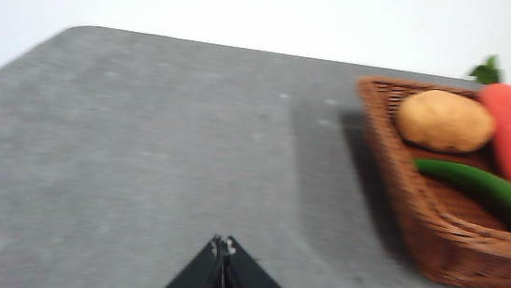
<question>Camera view: the brown wicker basket at (402, 193) left or right of the gripper? Format: JSON</question>
<answer>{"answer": "right"}</answer>
<question>how far do I still have to push forward to be even with the pepper at (469, 182)
Report lengths in metres. Format: JSON</question>
<answer>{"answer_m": 0.237}</answer>
<question>Project the fingertip-to-brown wicker basket at (402, 193) vector onto the approach axis: how long is it in metres? Format: JSON</question>
<answer>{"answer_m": 0.164}</answer>
<question>side-to-side offset of the pepper at (469, 182) from fingertips
Report lengths in metres. Format: JSON Count left as positive.</question>
<answer>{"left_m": -0.220}</answer>
